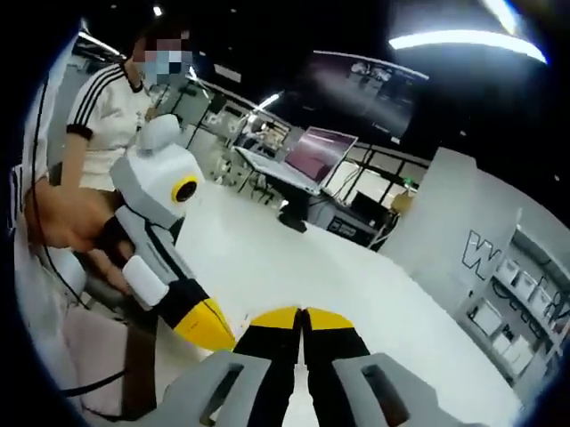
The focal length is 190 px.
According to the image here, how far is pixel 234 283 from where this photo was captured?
238mm

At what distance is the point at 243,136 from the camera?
460.1cm

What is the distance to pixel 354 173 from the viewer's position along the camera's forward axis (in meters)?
4.406

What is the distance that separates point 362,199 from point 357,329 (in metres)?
3.716

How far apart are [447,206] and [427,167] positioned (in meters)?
1.283

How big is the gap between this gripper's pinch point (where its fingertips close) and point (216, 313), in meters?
0.068

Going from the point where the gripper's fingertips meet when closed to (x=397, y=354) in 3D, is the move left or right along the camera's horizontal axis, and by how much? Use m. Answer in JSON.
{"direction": "right", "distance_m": 0.177}

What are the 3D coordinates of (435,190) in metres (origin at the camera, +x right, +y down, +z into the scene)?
(2.056, -0.459, 2.229)

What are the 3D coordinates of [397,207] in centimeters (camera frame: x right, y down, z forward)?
(142.5, -19.8, 238.4)

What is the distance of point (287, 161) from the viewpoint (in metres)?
0.852

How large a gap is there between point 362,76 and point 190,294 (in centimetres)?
83.8

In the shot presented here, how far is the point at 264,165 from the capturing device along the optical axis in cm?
58.4

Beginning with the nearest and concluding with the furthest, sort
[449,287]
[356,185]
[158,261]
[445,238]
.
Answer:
1. [158,261]
2. [449,287]
3. [445,238]
4. [356,185]

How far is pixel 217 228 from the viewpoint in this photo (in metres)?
0.342

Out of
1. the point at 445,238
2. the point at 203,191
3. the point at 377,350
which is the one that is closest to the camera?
the point at 377,350

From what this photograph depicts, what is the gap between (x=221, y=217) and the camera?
39.1 centimetres

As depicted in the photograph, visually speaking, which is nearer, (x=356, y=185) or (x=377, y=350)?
(x=377, y=350)

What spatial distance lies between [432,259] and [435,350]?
7.790 feet

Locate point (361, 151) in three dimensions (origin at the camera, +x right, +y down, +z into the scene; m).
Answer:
(1.666, -1.789, 4.408)

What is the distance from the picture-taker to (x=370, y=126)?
22.16 inches

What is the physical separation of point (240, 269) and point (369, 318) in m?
0.270

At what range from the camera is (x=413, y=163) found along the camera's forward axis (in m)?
3.208

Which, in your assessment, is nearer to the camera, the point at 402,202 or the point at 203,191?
the point at 203,191

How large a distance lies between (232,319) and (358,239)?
2.629m

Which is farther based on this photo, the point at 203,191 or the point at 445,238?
the point at 445,238

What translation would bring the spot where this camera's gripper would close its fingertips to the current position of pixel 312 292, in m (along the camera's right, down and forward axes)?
(0.018, 0.071, 0.197)

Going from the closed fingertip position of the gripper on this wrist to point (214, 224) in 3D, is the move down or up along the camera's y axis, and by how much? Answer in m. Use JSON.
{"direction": "up", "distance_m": 0.050}
